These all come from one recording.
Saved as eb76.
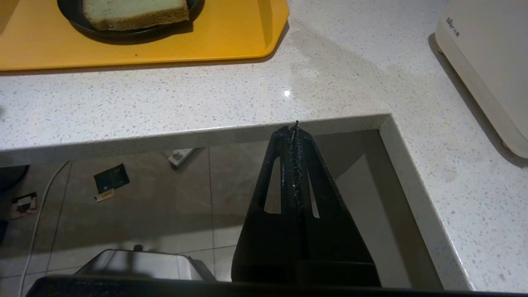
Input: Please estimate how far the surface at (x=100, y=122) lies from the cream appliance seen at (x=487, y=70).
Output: 44.8 cm
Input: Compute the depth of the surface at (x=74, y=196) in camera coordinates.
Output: 103.6 cm
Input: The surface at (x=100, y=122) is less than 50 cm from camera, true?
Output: yes
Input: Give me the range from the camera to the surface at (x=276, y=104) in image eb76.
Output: 32.6 cm
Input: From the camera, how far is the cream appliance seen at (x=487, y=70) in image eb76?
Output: 30.9 cm
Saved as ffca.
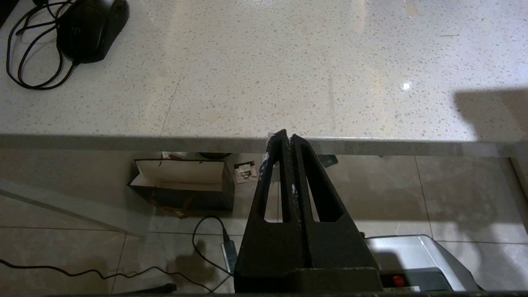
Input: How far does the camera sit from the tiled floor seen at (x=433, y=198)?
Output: 106.4 cm
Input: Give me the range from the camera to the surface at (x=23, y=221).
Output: 114.9 cm
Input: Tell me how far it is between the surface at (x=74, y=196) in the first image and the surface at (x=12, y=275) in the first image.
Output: 29.6 cm
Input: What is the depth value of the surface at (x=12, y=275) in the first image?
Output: 89.1 cm
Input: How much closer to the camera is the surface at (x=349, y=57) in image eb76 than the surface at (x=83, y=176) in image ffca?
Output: 40.9 cm
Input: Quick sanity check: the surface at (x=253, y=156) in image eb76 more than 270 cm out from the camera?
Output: no
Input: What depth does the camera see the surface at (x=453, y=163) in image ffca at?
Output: 113.0 cm
